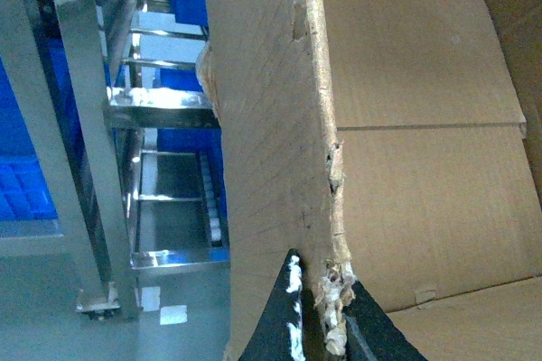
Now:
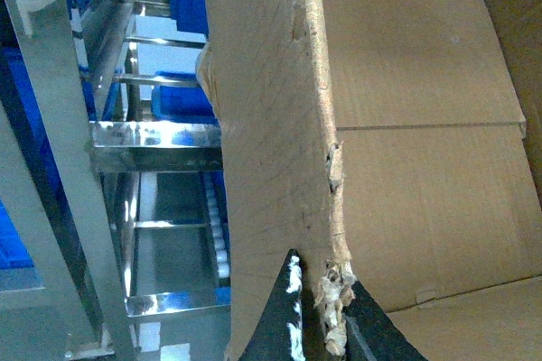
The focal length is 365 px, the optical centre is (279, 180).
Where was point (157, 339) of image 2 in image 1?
[157, 301]
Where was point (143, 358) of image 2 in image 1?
[144, 316]
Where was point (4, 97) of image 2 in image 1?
[44, 63]
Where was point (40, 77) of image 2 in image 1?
[71, 46]
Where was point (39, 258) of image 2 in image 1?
[61, 206]
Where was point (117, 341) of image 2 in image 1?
[122, 294]
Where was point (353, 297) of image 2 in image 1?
on the gripper
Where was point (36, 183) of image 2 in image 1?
[62, 136]
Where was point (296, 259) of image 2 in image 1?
on the gripper
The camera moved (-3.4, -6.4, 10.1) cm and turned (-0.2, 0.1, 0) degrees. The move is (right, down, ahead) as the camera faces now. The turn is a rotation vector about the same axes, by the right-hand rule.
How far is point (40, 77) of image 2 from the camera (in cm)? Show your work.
Match in image 1: (71, 46)
Lens distortion: small
With the camera's turn undone = (71, 46) rotated by (0.2, -0.1, 0) degrees = (70, 44)
Disparity in y = 44 − 77 = -33 px
Pixels from centre = 44 − 180 = -136 px
Depth = (focal length × move down − pixels from centre × move ahead) ÷ disparity = (365 × (-6.4) − (-136) × 10.1) ÷ (-33) = (-2336 − (-1373.6)) ÷ (-33) = -962.4 ÷ (-33) = 29.2 cm
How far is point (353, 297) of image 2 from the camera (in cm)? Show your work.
Match in image 1: it moves with the camera, so can't triangulate
Depth by eye ≈ 7.5 cm
